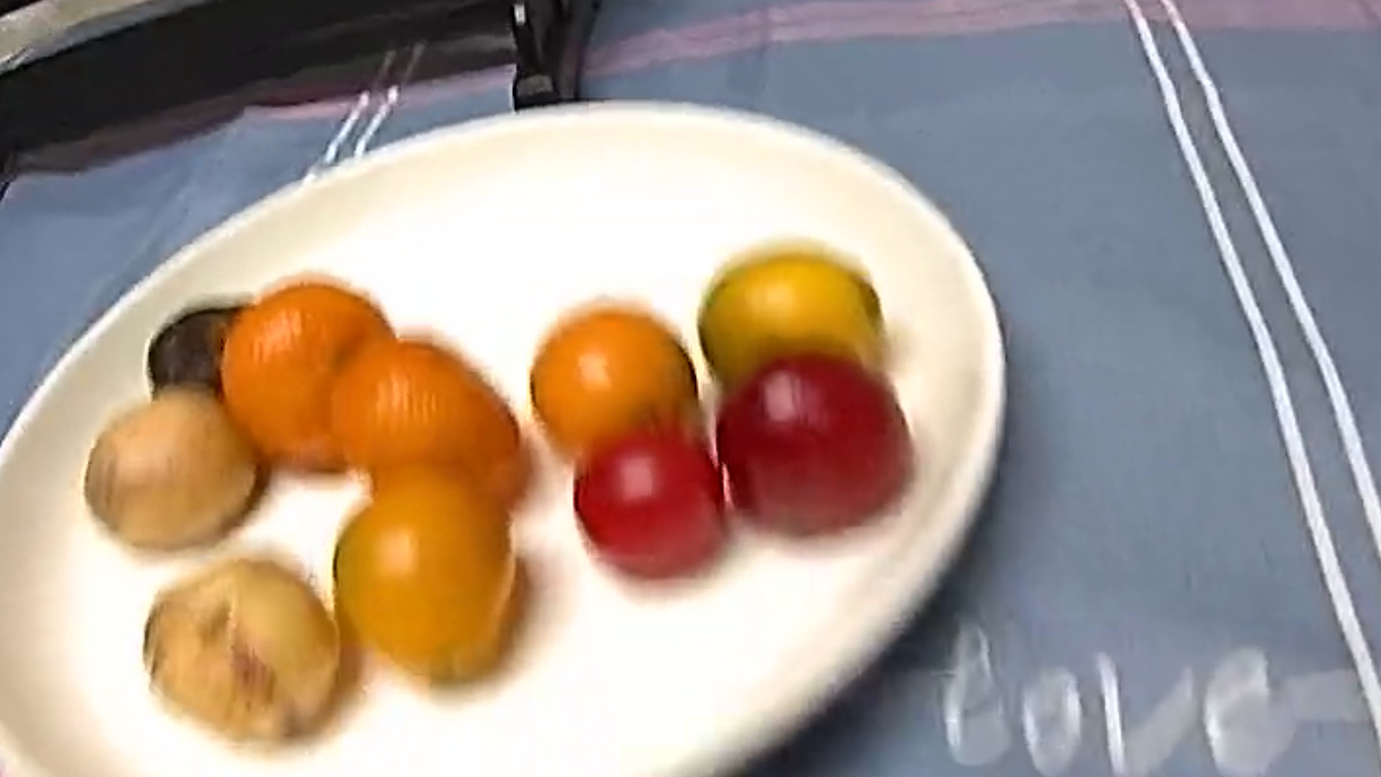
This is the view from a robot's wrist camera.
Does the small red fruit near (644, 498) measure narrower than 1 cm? no
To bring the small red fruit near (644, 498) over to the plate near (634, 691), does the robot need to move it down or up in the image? down
